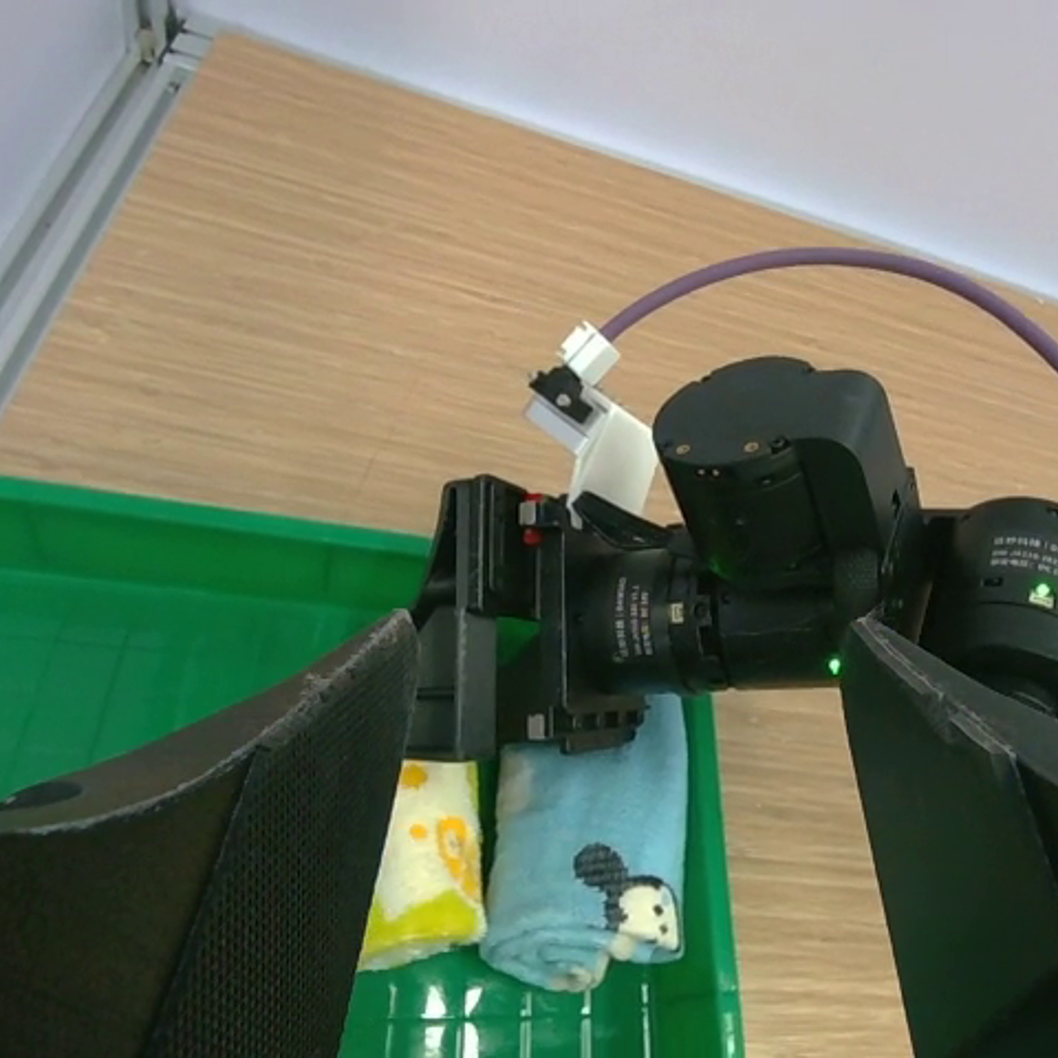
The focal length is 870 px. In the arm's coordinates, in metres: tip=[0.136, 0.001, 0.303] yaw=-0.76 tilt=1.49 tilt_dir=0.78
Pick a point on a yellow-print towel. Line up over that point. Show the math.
Yellow-print towel: at (426, 909)
Spot straight below the gripper: (442, 914)
Error right in the picture ≈ -0.006 m
Error up in the picture ≈ 0.002 m
Picture right, in the arm's axes = (cos(yaw), sin(yaw)) = (cos(-0.76), sin(-0.76)) = (0.725, -0.689)
Picture up, in the arm's axes = (-sin(yaw), cos(yaw)) = (0.689, 0.725)
Move = error right × picture right + error up × picture up = -0.006 × (0.725, -0.689) + 0.002 × (0.689, 0.725) = (-0.003, 0.006) m
New position = tip + move = (0.136, 0.001) + (-0.003, 0.006) = (0.133, 0.007) m
Distance to move = √((-0.003)² + 0.006²) = 0.007 m
Already lined up (within 0.02 m)? 0.007 < 0.02, so yes
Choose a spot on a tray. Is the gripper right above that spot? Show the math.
Tray: at (113, 618)
Spot straight below the gripper: (442, 914)
Error right in the picture ≈ -0.162 m
Error up in the picture ≈ 0.129 m
Picture right, in the arm's axes = (cos(yaw), sin(yaw)) = (cos(-0.76), sin(-0.76)) = (0.725, -0.689)
Picture up, in the arm's axes = (-sin(yaw), cos(yaw)) = (0.689, 0.725)
Move = error right × picture right + error up × picture up = -0.162 × (0.725, -0.689) + 0.129 × (0.689, 0.725) = (-0.029, 0.205) m
New position = tip + move = (0.136, 0.001) + (-0.029, 0.205) = (0.107, 0.206) m
Distance to move = √((-0.029)² + 0.205²) = 0.207 m
Lined up (within 0.02 m)? 0.207 ≥ 0.02, so no
